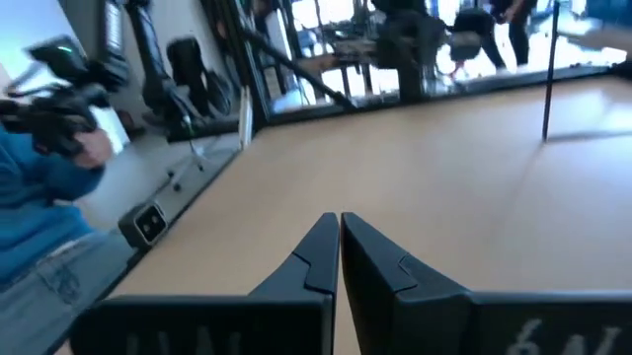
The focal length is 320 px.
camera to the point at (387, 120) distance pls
Roughly 759 mm.

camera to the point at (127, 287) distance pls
Roughly 424 mm.

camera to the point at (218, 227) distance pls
Roughly 508 mm.

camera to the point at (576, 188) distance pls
Roughly 379 mm.

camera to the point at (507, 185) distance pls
Roughly 419 mm.

